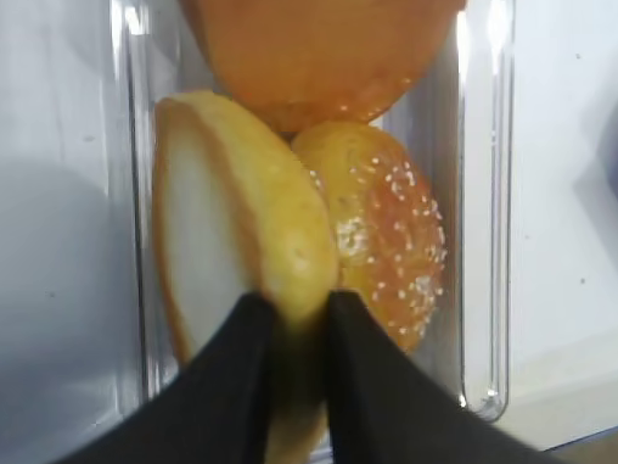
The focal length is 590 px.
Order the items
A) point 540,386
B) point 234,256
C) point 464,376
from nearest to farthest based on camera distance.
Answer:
1. point 234,256
2. point 464,376
3. point 540,386

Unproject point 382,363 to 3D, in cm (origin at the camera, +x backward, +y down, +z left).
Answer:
(-8.9, 1.9, -1.1)

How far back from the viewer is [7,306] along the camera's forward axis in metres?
0.193

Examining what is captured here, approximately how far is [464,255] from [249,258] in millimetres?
145

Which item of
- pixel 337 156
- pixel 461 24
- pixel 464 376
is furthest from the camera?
pixel 464 376

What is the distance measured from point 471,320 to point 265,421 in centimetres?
19.4

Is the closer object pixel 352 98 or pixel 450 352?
pixel 352 98

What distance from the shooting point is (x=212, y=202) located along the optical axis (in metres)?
0.125

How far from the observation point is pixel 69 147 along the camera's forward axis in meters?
0.196

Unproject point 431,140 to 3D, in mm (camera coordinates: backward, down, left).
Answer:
(-246, -38, -50)

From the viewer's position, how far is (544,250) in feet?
0.968

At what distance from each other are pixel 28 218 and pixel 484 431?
168 mm

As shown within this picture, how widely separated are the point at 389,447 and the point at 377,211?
0.115 metres

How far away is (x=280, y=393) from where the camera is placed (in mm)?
112

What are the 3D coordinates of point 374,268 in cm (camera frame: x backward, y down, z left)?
(-17.1, 1.0, -1.9)

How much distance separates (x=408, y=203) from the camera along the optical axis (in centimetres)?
18.7

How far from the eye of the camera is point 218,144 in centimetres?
12.1

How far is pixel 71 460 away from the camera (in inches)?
2.44

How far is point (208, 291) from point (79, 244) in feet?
0.284

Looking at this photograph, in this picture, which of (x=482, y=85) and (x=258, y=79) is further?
(x=482, y=85)

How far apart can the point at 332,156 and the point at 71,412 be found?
0.411ft

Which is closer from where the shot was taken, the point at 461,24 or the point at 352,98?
the point at 352,98

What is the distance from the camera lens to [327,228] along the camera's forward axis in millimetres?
117
